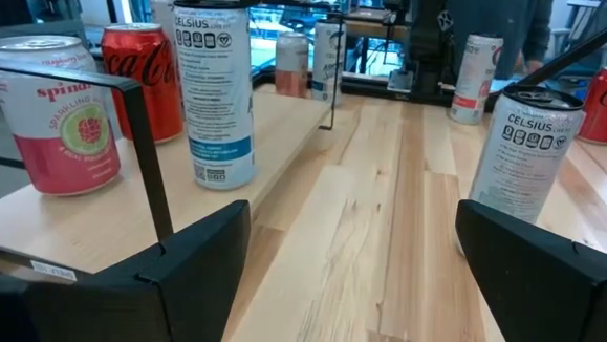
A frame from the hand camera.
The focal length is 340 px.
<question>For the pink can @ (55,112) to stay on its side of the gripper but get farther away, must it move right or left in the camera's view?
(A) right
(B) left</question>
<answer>B</answer>
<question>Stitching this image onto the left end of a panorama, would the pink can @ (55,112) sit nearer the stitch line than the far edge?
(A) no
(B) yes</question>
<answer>A</answer>
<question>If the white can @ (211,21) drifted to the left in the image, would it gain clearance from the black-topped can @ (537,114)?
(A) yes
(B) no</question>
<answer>A</answer>
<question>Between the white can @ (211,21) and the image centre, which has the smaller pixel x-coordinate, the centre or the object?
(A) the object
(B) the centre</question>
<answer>A</answer>
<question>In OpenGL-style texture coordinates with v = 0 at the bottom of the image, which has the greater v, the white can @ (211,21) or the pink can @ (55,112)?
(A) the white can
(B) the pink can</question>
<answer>A</answer>
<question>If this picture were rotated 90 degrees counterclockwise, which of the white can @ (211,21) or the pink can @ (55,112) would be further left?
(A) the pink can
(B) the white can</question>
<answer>B</answer>
